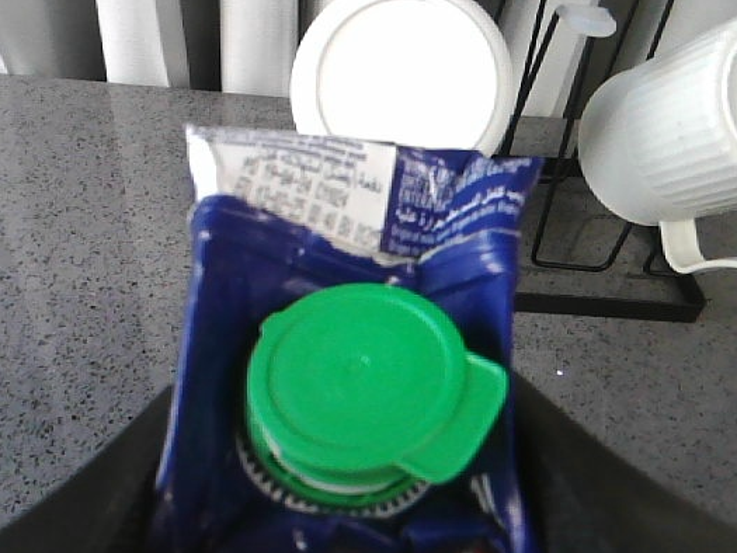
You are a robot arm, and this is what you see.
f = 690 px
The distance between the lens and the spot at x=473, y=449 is 8 centimeters.
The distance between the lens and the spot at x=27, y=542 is 7 centimeters.
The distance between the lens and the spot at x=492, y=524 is 9 centimeters.
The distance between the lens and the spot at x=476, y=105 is 26 centimeters.
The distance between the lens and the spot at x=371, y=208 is 10 centimeters.
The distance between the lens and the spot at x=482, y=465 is 9 centimeters.
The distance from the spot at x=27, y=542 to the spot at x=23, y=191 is 38 centimeters.
